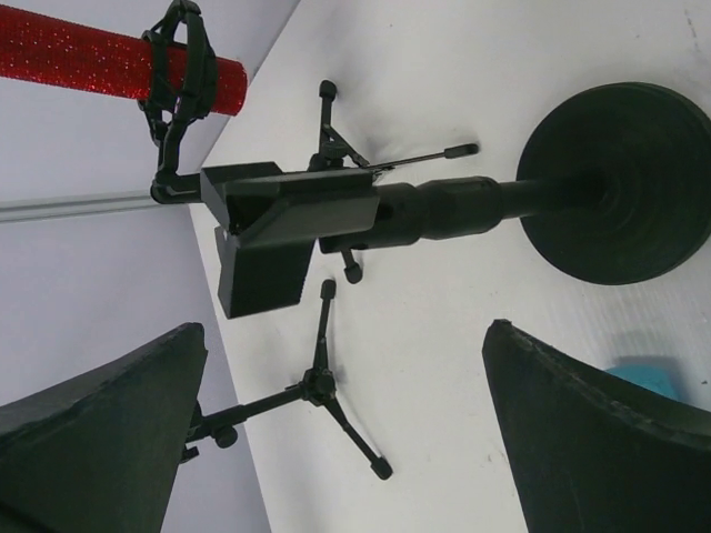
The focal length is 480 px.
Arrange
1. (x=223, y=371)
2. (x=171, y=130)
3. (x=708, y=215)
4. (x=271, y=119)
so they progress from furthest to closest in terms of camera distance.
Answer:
1. (x=223, y=371)
2. (x=271, y=119)
3. (x=171, y=130)
4. (x=708, y=215)

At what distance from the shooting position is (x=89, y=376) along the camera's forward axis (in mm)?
95

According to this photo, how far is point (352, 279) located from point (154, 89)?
247mm

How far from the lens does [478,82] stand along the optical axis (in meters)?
0.329

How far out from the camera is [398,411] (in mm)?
471

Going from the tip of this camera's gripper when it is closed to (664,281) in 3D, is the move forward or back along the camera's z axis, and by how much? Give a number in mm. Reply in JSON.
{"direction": "forward", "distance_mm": 105}

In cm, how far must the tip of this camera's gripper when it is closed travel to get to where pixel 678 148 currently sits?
19.1

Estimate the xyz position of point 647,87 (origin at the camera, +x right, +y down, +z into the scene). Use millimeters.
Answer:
(144, -89, 238)

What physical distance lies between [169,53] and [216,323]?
697 mm

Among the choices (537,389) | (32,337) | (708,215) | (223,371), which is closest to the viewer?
(537,389)

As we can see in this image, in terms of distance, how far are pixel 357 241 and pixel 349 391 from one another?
0.408m

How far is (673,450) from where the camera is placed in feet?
0.209

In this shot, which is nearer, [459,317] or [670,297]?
[670,297]

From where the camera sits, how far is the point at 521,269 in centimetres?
32.7

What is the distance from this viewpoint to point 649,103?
23.6 centimetres

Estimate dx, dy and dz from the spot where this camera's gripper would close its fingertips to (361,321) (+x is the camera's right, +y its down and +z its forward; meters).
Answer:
(0.009, 0.038, 0.346)

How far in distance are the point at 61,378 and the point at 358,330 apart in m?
0.582

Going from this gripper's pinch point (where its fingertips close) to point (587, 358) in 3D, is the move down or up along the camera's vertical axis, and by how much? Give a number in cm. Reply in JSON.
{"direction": "down", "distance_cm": 3.8}

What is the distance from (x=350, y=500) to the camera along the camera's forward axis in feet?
1.911

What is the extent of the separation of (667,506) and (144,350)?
4.04 inches

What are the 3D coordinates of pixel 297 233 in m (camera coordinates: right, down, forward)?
(-0.014, -0.008, 0.116)

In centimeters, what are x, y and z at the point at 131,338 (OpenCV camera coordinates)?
(-40.6, 13.0, 86.0)

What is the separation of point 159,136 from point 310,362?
35.4cm

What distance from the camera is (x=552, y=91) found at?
287mm

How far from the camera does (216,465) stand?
87.8 centimetres

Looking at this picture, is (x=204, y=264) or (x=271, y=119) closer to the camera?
(x=271, y=119)

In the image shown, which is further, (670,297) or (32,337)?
(32,337)
